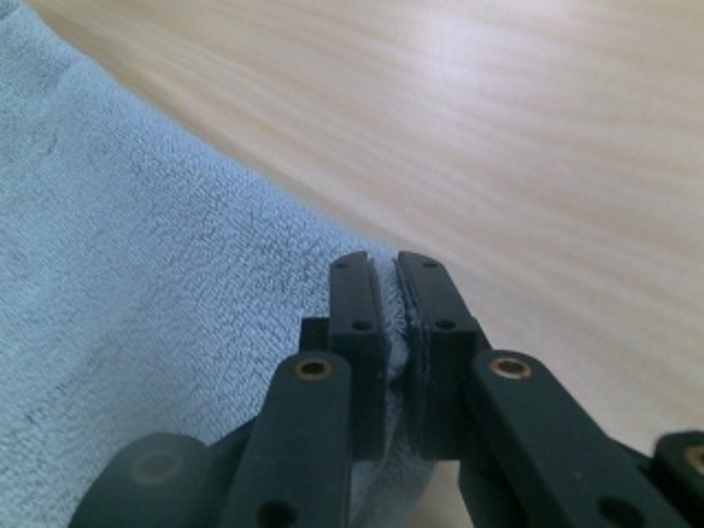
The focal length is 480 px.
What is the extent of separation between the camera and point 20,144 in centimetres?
22.7

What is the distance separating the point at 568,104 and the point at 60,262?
8.34 inches

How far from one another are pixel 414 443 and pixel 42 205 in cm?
19.8

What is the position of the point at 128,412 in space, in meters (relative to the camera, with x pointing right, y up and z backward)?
(-0.065, -0.044, -0.138)

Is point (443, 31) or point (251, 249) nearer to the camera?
point (251, 249)

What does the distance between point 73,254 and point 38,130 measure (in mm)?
85

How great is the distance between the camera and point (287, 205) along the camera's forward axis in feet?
0.525

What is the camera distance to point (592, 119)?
18.6 cm

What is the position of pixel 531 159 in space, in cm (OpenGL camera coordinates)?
(6.7, 3.9, -18.1)

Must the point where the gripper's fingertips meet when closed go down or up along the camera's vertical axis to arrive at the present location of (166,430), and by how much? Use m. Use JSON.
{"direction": "down", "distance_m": 0.039}

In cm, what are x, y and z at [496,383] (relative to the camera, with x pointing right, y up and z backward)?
(2.0, -1.7, -6.7)

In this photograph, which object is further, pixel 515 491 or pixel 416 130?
pixel 416 130

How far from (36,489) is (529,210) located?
17.2 cm

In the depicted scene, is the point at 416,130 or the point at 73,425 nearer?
the point at 73,425

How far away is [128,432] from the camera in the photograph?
13.3cm

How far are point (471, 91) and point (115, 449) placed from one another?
190 mm

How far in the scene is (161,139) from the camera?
19.4 cm

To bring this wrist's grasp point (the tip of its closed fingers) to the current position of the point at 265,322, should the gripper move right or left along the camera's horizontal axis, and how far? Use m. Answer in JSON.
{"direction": "left", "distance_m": 0.032}

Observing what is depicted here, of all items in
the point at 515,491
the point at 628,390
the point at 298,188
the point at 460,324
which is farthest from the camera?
the point at 298,188

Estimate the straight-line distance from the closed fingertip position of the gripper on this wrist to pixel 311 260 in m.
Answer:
0.035

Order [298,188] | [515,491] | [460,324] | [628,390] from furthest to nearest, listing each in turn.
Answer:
[298,188]
[628,390]
[460,324]
[515,491]

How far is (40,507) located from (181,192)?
0.354 ft

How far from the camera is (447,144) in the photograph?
19.4cm

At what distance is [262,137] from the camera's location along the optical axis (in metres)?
0.220

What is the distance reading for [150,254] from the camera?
0.569 feet

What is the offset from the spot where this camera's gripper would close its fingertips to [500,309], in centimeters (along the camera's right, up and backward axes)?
(4.0, -0.8, -3.6)

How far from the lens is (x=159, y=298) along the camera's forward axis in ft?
0.537
